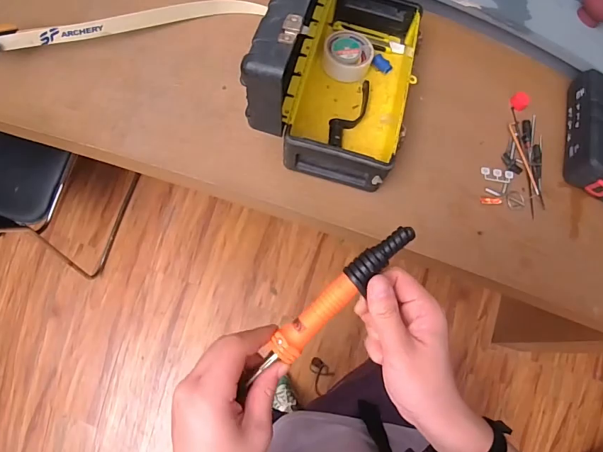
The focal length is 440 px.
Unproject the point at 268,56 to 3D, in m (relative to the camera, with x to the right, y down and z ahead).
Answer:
(-0.038, -0.199, 0.483)

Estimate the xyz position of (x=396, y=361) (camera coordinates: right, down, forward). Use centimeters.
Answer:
(7.1, 10.1, 31.0)

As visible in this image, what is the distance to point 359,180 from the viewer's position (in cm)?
72.0

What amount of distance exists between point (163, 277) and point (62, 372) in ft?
1.745

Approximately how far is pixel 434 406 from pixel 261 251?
122.9 cm

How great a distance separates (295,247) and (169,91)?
0.856 m

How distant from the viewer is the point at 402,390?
31.2 centimetres

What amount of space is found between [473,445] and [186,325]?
1275 millimetres

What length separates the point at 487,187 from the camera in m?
0.774

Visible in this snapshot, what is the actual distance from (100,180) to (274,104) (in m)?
1.247

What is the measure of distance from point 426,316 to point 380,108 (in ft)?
1.833

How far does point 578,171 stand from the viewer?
2.474 ft

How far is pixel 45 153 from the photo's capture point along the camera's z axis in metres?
1.103

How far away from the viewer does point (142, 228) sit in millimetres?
1511

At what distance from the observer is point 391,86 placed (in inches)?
31.91

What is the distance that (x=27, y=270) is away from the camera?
4.727 ft

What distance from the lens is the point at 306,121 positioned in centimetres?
78.7

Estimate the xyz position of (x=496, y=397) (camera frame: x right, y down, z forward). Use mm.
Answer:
(762, 657, 1480)
